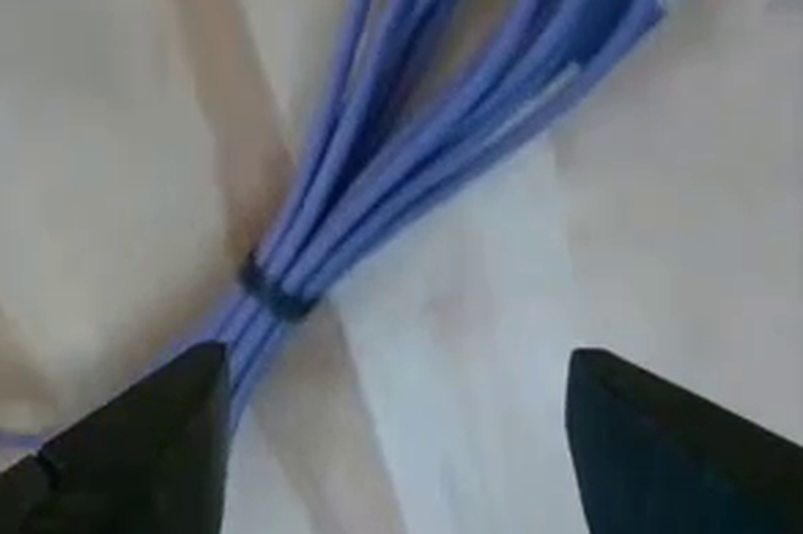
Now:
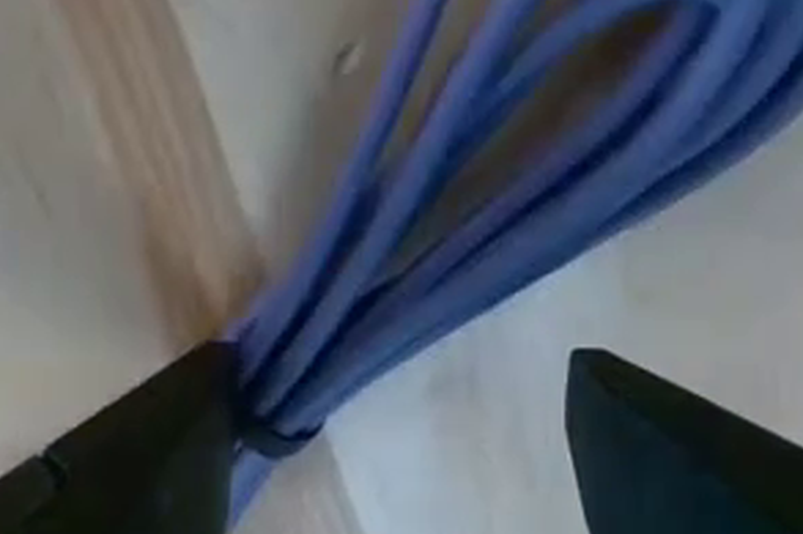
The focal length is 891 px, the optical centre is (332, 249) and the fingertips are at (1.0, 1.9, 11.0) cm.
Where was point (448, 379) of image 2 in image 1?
[441, 299]
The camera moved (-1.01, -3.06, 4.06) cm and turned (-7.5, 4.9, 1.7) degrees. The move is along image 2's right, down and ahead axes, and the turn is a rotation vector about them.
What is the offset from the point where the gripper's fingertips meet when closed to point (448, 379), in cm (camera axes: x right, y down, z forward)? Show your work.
In image 1: (441, 299)
Lens distortion: small
Corrected for the turn = (441, 299) rotated by (7.5, -4.9, -1.7) degrees = (364, 180)
Shift in y = 180 − 379 = -199 px
Pixels from centre = 180 − 249 = -69 px
Depth = (focal length × move down − pixels from centre × move ahead) ÷ shift = (891 × (-3.06) − (-69) × 4.06) ÷ (-199) = (-2726.46 − (-280.14)) ÷ (-199) = -2446.32 ÷ (-199) = 12.3 cm
Right of the camera = (x − centre x) × depth ÷ focal length = (448 − 332) × 12.3 ÷ 891 = 1.6 cm
Down from the camera = (y − centre y) × depth ÷ focal length = (379 − 249) × 12.3 ÷ 891 = 1.8 cm
From the fingertips = (right, down, depth) − fingertips = (1.6, 1.8, 12.3) − (1.0, 1.9, 11.0) = (0.6, -0.1, 1.3) cm
If I closed now, would that point be between the fingertips? maybe
